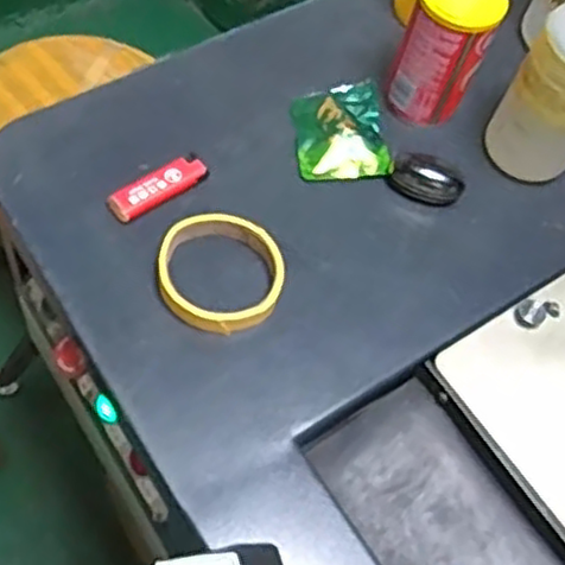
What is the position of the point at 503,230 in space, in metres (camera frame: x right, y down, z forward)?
(0.174, -0.041, 0.656)

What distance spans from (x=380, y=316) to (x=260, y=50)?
10.36 inches

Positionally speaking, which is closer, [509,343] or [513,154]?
[509,343]

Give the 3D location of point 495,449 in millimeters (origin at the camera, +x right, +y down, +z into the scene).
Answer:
(142, 111, 565)

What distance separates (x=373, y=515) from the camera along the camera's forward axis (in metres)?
0.569

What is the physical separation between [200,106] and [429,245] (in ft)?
0.715

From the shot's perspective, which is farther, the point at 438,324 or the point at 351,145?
the point at 351,145

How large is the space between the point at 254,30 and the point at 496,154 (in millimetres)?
239

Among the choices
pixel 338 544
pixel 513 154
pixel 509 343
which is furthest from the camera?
pixel 513 154

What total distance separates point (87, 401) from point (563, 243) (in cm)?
39.7

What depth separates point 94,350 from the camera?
1.854ft

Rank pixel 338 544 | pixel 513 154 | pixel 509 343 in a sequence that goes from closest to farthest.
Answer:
pixel 338 544 → pixel 509 343 → pixel 513 154

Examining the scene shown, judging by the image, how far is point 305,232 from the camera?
0.639m

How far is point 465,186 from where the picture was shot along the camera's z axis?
66.4cm

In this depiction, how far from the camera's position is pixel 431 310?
0.613m

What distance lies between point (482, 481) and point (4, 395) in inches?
40.13

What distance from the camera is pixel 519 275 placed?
633 millimetres

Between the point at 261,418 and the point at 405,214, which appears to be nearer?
the point at 261,418

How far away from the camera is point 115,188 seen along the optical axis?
0.630 m

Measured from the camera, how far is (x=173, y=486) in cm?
52.5

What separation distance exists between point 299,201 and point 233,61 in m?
0.146

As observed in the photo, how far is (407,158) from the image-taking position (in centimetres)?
66.8

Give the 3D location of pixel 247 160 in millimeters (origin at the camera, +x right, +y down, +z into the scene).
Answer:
(-28, -98, 659)
